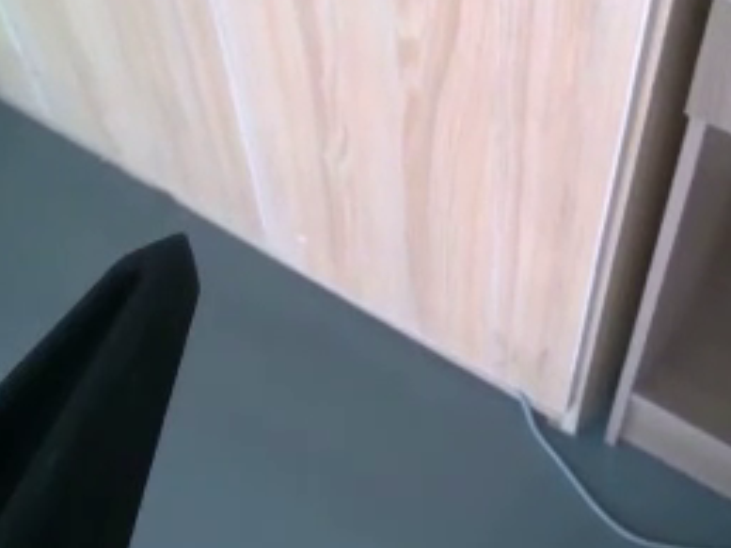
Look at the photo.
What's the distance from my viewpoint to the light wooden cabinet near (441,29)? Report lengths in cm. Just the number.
76.8

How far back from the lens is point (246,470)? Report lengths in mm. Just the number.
1187

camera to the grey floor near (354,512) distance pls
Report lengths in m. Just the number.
1.139

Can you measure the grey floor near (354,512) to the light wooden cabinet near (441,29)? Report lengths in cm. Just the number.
62.4

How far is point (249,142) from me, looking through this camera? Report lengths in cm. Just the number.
109.2

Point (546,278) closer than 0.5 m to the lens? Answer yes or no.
no

